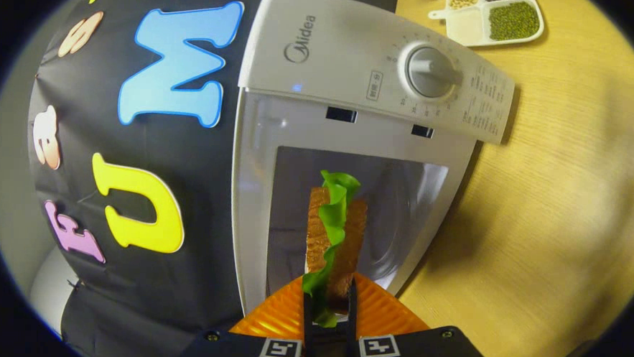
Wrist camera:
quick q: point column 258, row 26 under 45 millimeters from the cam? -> no
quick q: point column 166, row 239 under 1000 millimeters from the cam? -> yes
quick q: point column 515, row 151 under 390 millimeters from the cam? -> yes
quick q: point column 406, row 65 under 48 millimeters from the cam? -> no
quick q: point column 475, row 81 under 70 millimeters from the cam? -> no
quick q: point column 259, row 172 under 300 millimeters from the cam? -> yes
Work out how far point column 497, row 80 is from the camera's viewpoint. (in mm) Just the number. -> 134
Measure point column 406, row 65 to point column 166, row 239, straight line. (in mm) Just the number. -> 657
